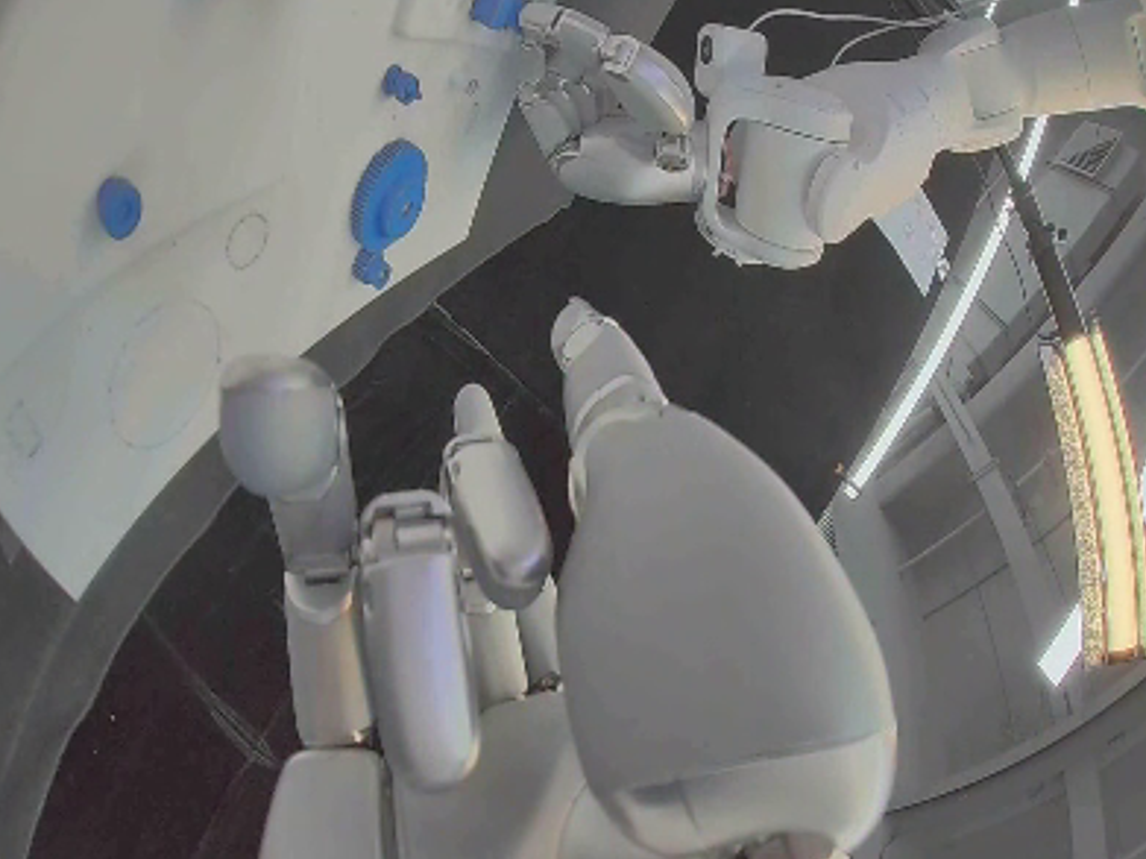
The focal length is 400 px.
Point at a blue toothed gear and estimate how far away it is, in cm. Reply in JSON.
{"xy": [388, 203], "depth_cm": 19.7}
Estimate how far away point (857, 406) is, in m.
1.019
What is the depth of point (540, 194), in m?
0.533
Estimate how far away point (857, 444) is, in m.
1.036
